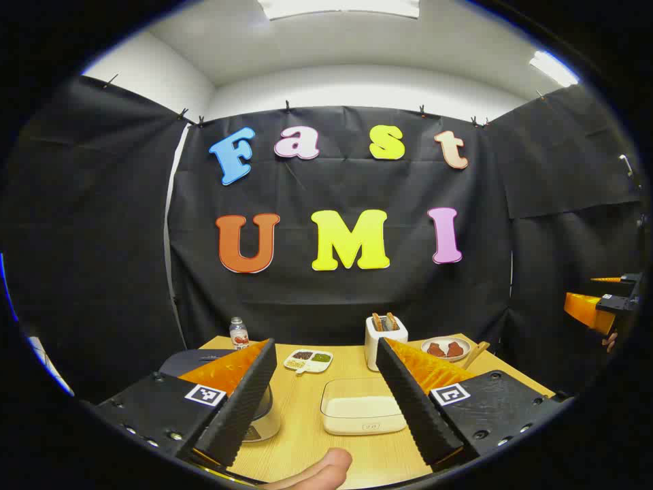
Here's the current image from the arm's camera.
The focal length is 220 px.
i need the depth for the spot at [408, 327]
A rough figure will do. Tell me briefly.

Approximately 34 in.

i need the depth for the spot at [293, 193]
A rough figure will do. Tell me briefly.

Approximately 37 in.

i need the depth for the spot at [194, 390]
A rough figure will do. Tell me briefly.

Approximately 2 in.

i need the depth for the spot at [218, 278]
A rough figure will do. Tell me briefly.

Approximately 35 in.

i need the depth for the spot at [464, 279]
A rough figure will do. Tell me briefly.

Approximately 31 in.

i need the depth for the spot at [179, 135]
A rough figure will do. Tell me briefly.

Approximately 33 in.

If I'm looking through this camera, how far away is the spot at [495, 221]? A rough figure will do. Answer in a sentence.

I'd estimate 30 in.

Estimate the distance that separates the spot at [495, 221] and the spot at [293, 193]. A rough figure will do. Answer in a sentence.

It's about 37 in.

